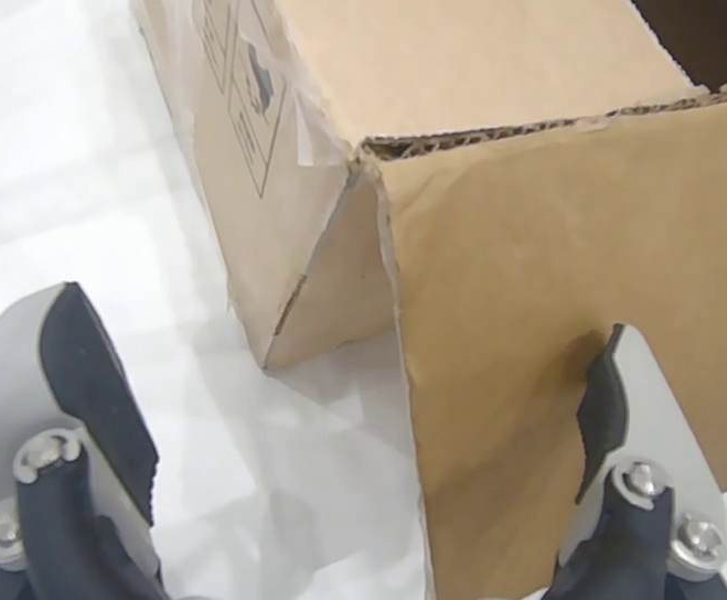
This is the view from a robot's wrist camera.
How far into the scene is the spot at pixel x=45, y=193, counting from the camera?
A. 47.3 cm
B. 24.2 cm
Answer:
B. 24.2 cm
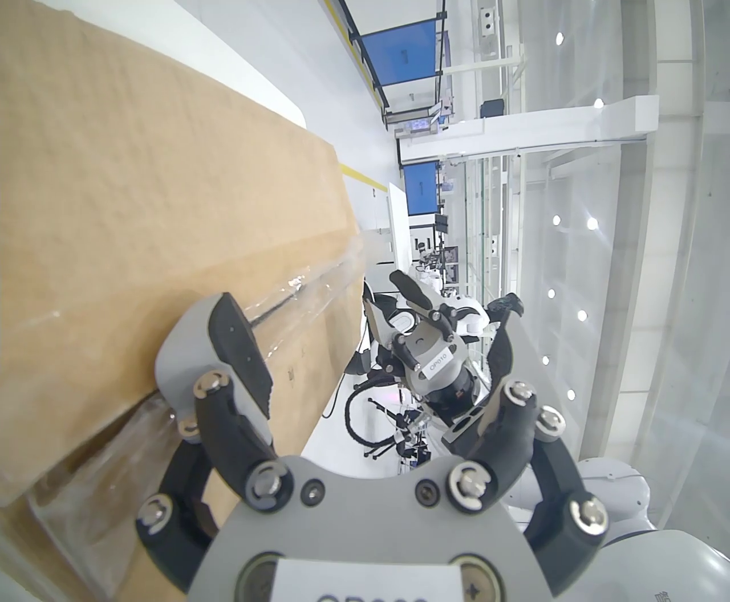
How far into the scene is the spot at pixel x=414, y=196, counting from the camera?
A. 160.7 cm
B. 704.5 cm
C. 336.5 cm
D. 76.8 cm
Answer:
B. 704.5 cm
